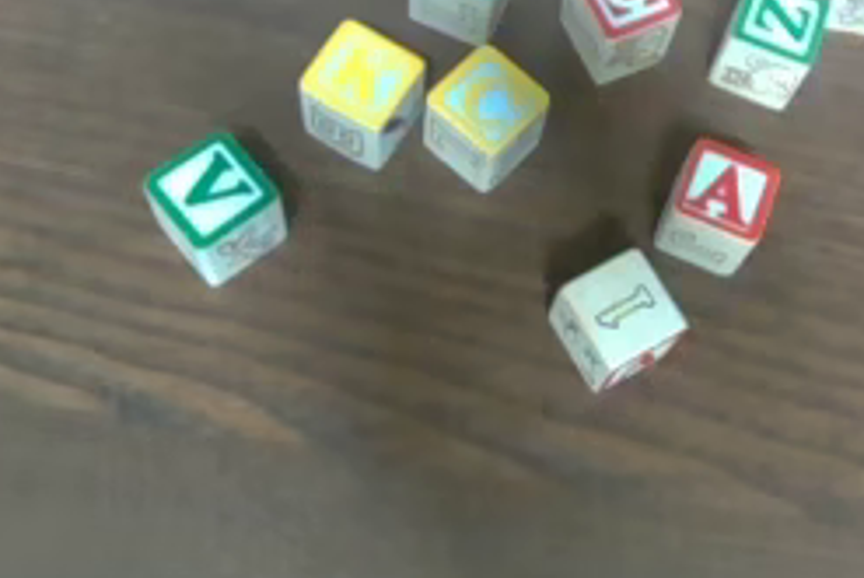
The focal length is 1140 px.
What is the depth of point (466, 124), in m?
0.359
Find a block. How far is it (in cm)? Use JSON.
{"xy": [369, 75], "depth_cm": 35.8}
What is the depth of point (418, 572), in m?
0.345
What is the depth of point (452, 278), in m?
0.375
